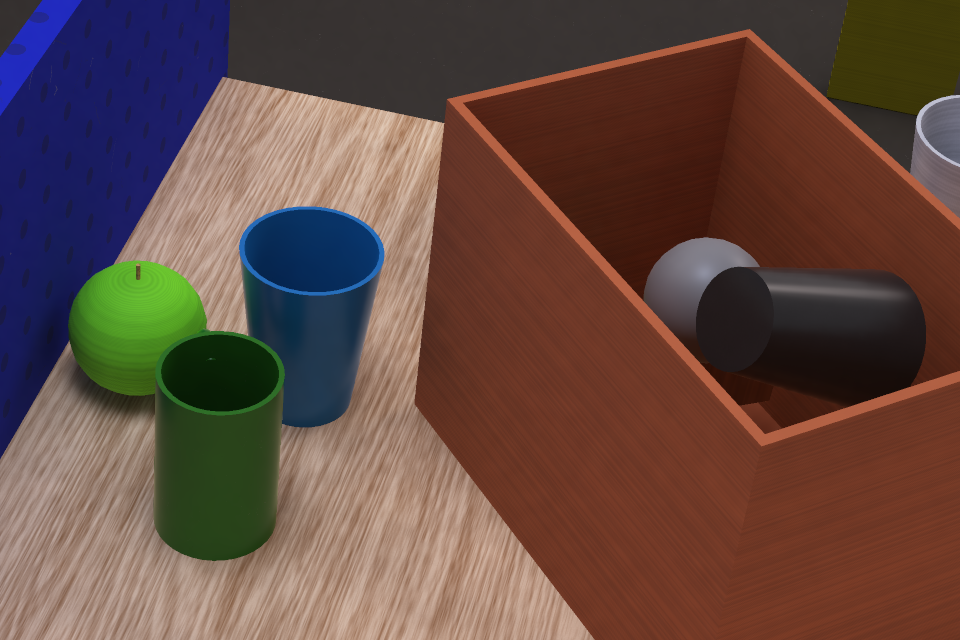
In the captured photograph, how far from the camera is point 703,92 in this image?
1332 millimetres

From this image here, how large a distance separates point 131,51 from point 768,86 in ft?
1.262

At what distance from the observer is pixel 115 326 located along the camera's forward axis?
4.308 feet

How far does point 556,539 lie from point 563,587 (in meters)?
0.028

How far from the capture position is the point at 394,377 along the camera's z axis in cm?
139.8

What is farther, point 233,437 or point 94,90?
point 94,90

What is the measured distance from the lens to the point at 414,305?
4.768ft

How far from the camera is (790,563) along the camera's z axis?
112.2 centimetres

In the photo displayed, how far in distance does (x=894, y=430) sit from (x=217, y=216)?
563mm

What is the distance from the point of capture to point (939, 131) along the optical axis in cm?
150.2

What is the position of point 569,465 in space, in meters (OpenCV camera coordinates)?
(0.047, 0.077, 1.222)

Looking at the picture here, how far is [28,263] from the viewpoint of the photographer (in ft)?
4.209

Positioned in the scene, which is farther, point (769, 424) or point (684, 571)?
point (769, 424)

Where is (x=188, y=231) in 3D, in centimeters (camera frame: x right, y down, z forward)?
(-18.9, -5.7, 148.9)

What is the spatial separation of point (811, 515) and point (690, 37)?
2301mm

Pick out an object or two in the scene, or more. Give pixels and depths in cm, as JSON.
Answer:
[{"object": "mug", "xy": [215, 449], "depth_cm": 121.2}]

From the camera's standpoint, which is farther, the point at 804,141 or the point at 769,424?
the point at 769,424

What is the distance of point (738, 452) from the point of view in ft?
3.504
